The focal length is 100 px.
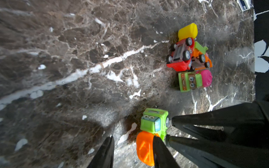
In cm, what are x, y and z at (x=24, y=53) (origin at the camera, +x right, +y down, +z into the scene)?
(-8.5, -2.2, 7.7)

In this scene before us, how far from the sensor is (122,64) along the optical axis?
0.398 feet

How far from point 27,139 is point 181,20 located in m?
0.241

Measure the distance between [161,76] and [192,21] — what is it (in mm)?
131

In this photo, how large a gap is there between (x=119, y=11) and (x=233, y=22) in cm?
38.7

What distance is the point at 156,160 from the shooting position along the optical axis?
8.8 centimetres

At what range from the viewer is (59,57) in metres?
0.089

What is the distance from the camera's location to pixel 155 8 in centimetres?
14.7

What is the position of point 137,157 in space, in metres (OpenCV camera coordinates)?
(0.004, 0.090, 0.134)

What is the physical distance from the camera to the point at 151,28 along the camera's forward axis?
143mm

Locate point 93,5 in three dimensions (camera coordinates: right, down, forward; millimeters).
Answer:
(-42, -75, 103)

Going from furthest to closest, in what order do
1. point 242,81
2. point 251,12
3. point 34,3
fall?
point 251,12 > point 242,81 > point 34,3

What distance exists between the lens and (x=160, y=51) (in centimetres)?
15.4

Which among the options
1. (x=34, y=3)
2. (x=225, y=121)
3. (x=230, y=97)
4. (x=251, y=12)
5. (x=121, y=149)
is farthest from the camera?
(x=251, y=12)

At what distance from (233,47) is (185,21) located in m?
0.243

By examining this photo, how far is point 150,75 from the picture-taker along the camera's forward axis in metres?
0.144

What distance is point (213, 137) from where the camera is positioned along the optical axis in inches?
5.06

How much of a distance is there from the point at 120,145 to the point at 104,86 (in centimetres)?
6.9

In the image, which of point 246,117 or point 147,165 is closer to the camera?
point 246,117

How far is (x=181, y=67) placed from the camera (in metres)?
0.148

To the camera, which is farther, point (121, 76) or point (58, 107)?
point (121, 76)

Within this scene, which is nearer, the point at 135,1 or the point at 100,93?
the point at 100,93

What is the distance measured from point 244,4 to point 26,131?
1.883 ft
